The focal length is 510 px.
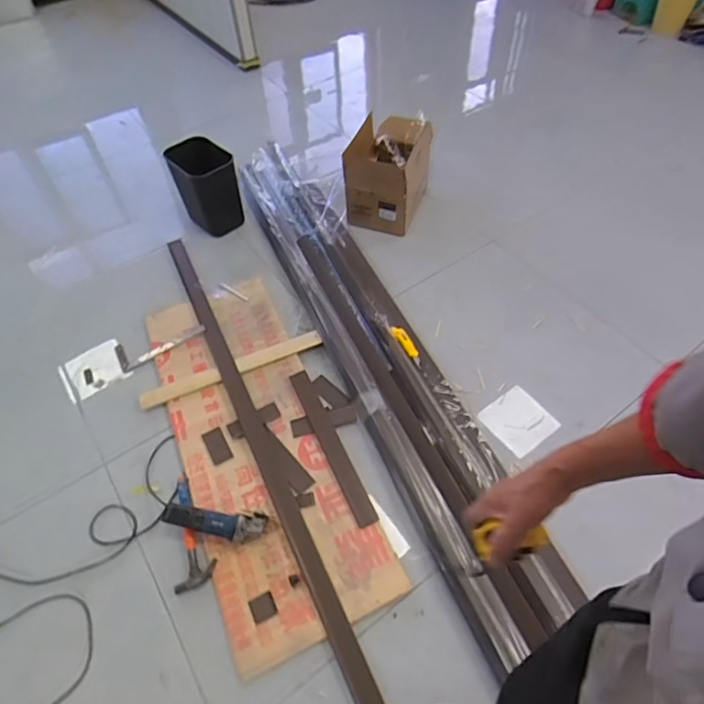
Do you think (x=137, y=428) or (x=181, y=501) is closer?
(x=181, y=501)

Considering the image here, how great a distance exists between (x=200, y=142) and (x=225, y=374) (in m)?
1.10

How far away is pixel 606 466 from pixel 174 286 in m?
1.95

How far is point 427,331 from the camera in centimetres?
182.5

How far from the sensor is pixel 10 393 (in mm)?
1919

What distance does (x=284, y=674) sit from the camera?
48.42 inches

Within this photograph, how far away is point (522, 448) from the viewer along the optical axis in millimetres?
1564

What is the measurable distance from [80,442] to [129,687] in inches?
28.21

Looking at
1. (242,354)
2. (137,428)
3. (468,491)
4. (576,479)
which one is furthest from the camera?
(242,354)

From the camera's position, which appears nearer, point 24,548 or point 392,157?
point 24,548

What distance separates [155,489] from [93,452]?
262mm

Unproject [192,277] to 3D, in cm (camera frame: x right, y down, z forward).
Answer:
(-65.3, -30.9, 208.7)

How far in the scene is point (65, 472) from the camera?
61.95 inches

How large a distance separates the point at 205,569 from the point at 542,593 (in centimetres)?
85.9

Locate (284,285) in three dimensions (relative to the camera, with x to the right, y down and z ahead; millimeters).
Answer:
(-264, -264, 1998)

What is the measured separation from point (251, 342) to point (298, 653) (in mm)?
1008

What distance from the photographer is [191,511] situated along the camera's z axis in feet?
4.54

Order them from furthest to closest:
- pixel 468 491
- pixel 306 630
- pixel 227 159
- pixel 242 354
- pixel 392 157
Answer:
1. pixel 392 157
2. pixel 227 159
3. pixel 242 354
4. pixel 468 491
5. pixel 306 630

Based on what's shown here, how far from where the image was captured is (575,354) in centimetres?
173.8

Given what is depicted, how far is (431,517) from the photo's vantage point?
4.533 feet

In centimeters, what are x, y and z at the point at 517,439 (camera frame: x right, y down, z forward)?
(51.2, 26.7, 157.8)

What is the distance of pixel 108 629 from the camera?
1.31m
